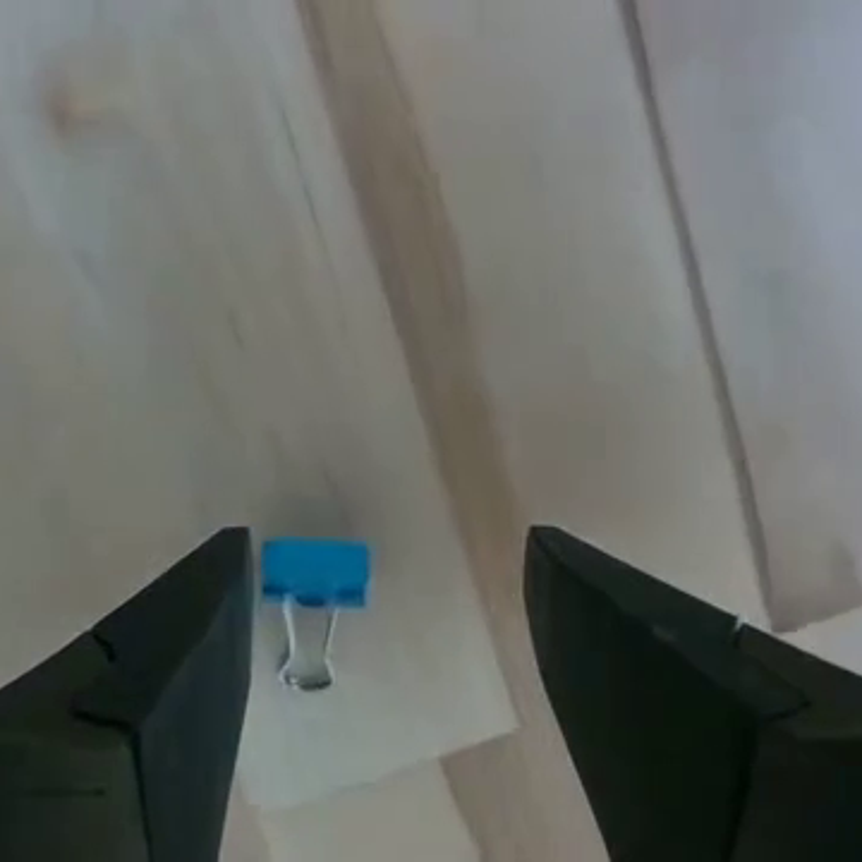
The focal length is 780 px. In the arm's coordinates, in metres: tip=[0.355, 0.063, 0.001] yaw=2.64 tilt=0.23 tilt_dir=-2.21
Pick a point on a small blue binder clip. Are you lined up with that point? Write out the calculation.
Small blue binder clip: pixel (314, 566)
Spot straight below the gripper: (406, 541)
Error right in the image ~ -0.015 m
Error up in the image ~ -0.002 m
Image right, in the arm's axes = (cos(yaw), sin(yaw)) = (cos(2.64), sin(2.64)) = (-0.877, 0.481)
Image up, in the arm's axes = (-sin(yaw), cos(yaw)) = (-0.481, -0.877)
Move = error right * image right + error up * image up = -0.015 * (-0.877, 0.481) + (-0.002) * (-0.481, -0.877) = (0.014, -0.005) m
Target = tip + move = (0.355, 0.063) + (0.014, -0.005) = (0.369, 0.058) m
Length of the move = sqrt(0.014**2 + (-0.005)**2) = 0.015 m
Lined up (within 0.02 m)? 0.015 < 0.02, so yes
